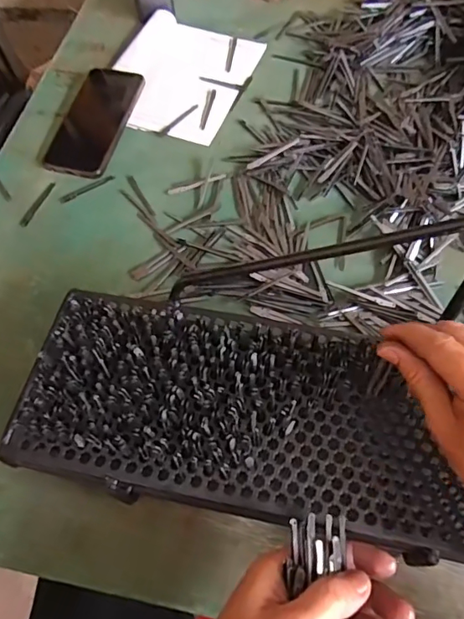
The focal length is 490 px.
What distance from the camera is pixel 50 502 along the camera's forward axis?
1.356ft

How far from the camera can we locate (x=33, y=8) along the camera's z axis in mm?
1183

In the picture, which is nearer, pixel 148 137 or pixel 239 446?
pixel 239 446

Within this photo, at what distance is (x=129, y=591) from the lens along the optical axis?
390 mm

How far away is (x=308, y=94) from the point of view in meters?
0.611

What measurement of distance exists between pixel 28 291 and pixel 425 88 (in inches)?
20.46

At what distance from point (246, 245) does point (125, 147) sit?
0.692 feet

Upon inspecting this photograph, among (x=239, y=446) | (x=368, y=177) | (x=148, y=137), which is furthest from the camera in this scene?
(x=148, y=137)

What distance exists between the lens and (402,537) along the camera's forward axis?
0.315 m

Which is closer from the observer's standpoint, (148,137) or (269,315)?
(269,315)

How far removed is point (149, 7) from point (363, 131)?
1.211ft

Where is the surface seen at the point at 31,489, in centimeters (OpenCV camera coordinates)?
(-16.6, 14.9, 41.5)

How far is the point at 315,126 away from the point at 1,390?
0.446 m

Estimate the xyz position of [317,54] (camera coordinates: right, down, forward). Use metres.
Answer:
(0.113, -0.334, 0.633)

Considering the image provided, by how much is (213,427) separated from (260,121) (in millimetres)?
399

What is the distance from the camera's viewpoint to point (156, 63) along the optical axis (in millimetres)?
651

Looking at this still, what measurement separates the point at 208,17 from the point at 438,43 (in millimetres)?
319

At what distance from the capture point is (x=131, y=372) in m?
0.367

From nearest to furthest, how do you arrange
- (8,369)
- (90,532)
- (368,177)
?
(90,532) < (8,369) < (368,177)

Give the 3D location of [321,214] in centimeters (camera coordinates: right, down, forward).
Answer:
(9.6, -10.3, 52.2)

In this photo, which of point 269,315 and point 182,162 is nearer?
point 269,315

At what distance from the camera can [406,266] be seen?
469 mm

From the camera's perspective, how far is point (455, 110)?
1.808 feet
